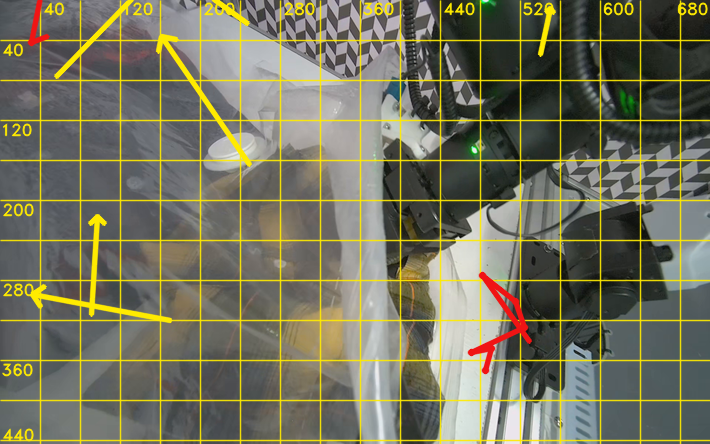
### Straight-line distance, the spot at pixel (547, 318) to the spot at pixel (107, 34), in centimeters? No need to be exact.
About 67 cm apart.

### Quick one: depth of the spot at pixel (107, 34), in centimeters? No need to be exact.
Close to 34 cm.

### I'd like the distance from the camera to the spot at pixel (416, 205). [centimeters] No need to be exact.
I'd estimate 16 cm.

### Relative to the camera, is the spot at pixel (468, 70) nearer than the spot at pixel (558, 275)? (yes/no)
yes

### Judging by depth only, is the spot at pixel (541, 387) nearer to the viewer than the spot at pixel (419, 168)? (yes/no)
no

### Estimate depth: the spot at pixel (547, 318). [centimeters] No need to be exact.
Close to 30 cm.

